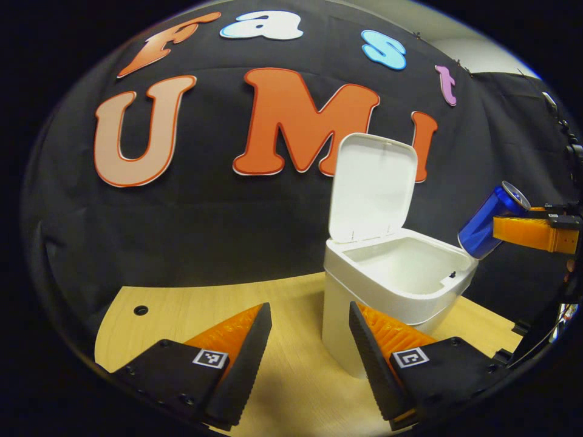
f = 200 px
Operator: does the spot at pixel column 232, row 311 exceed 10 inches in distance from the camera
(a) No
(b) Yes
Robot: (b)
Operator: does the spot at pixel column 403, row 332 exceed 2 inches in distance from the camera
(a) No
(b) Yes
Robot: (b)
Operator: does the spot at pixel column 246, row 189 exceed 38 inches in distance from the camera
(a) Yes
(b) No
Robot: (b)
